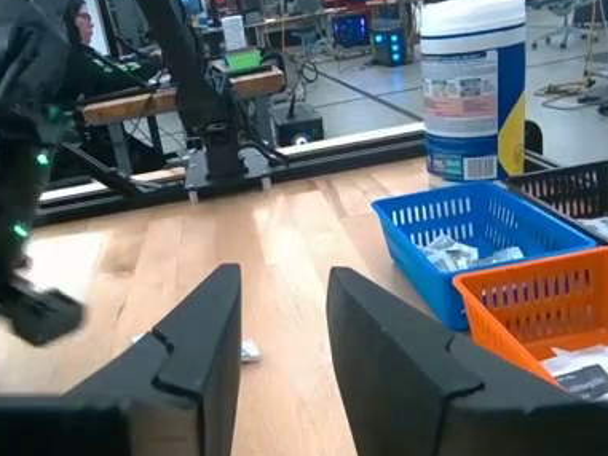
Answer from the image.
**what depth is pixel (591, 171) at
(in mm) Answer in a sentence.**
The camera is 541 millimeters from pixel (591, 171).

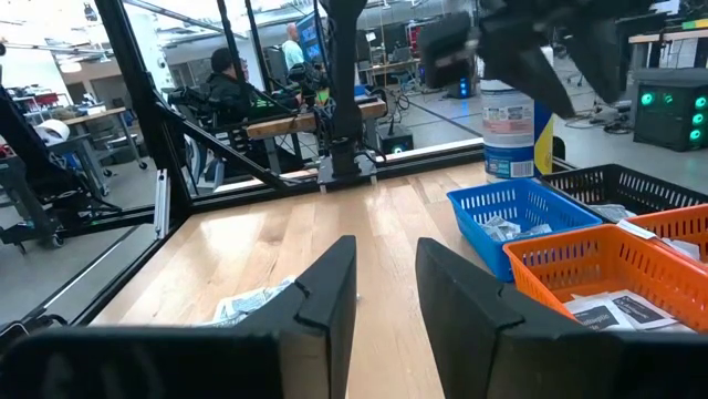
**what depth is pixel (320, 294) at
(in mm) Answer in a sentence.**
The camera is 69 millimeters from pixel (320, 294).

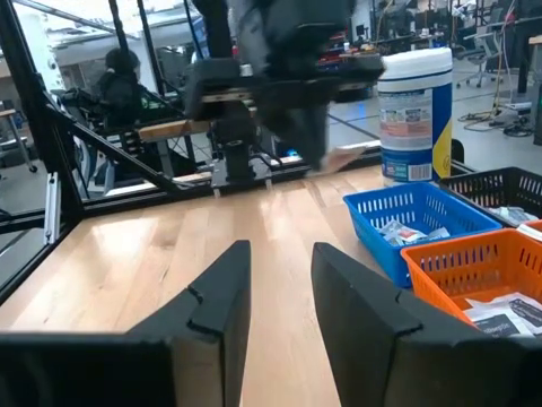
**what depth is pixel (496, 278) at
(in mm) Answer in a sentence.**
The camera is 378 millimeters from pixel (496, 278).

